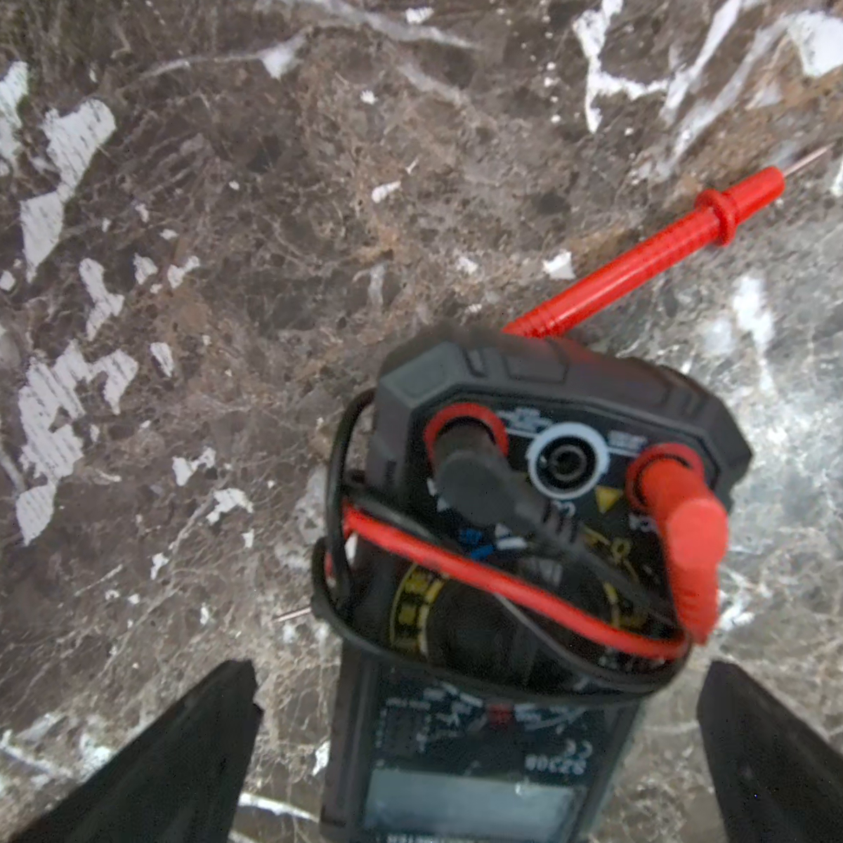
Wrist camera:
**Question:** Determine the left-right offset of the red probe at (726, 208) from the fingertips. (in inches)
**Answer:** right 2.1 in

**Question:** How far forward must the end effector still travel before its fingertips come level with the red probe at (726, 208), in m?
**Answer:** approx. 0.046 m

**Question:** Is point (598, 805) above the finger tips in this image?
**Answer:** no

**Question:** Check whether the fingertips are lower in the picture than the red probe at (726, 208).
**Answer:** yes

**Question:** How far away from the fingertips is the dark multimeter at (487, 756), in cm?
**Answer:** approx. 1.6 cm

